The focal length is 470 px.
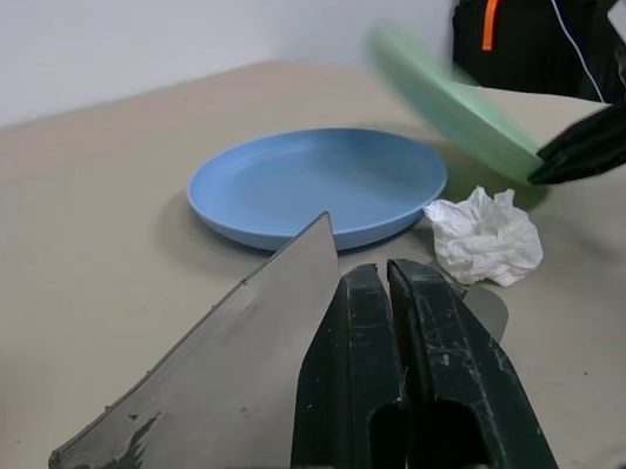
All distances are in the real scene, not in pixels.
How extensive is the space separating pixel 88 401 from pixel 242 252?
0.119 m

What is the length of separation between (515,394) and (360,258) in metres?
0.207

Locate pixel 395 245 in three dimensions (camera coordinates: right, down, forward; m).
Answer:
(0.050, 0.006, 0.276)

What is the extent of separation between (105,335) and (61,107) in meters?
0.476

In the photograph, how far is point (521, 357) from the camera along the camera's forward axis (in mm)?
197

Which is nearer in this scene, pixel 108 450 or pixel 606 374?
pixel 108 450

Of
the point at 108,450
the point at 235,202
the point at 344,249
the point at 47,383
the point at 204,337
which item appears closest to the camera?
the point at 108,450

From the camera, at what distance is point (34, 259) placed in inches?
12.05

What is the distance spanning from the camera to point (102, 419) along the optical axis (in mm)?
127

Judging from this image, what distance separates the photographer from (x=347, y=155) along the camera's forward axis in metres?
0.396

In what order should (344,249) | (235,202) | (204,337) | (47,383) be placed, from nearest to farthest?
(204,337) → (47,383) → (344,249) → (235,202)

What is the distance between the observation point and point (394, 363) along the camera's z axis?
0.214ft

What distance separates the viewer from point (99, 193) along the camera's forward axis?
0.390m

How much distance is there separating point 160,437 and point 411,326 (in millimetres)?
109

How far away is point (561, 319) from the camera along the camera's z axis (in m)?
0.218

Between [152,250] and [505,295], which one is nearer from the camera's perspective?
[505,295]

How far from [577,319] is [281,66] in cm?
66.0

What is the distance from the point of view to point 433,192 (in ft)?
0.960

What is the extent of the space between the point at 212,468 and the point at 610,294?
0.206 metres

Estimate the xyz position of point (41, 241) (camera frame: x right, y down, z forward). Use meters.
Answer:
(-0.185, 0.005, 0.325)

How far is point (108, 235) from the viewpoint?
0.324 metres

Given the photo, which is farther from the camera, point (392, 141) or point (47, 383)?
point (392, 141)

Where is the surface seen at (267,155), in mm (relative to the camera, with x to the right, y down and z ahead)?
(-38, -67, 396)
